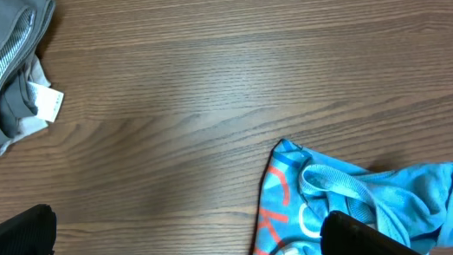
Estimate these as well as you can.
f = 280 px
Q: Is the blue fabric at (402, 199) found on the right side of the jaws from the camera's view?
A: Yes
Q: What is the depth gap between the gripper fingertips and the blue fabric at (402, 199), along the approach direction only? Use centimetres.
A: Counting only the direction the gripper points, the blue fabric at (402, 199) is ahead of the jaw tips by 14.9cm.
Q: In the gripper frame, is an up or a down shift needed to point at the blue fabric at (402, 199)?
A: For pointing at the blue fabric at (402, 199), the required vertical shift in the gripper's own frame is down.
